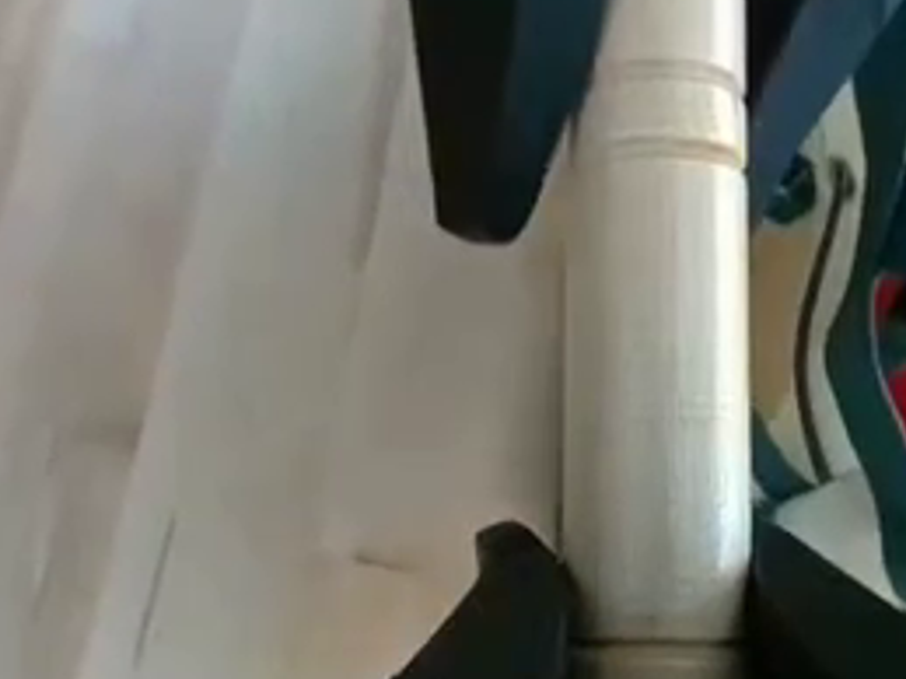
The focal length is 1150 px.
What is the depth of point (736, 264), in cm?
10.4
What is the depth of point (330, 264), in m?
0.308
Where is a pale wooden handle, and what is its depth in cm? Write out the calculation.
Pixel: (655, 533)
Edge pixels: (564, 411), (746, 411)
Apparent size = 746 - 564 = 182 px
True size ≈ 1.6 cm
Depth = focal length × true size / apparent size = 1150 × 1.6 / 182 = 10.1 cm
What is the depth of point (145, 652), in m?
0.259
